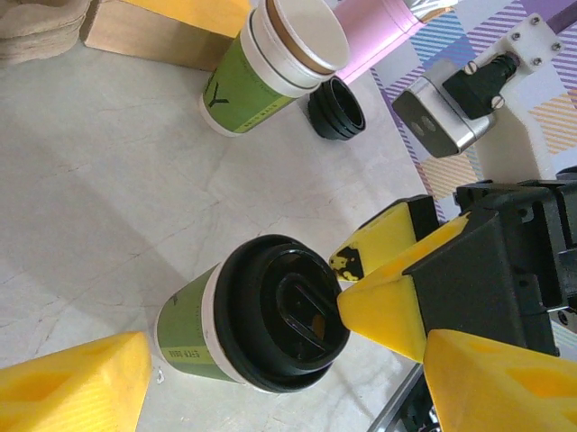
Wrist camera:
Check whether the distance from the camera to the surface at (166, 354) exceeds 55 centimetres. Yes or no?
No.

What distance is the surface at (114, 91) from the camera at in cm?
Roughly 31.1 centimetres.

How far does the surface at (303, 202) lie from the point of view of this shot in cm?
Roughly 42.9 centimetres.

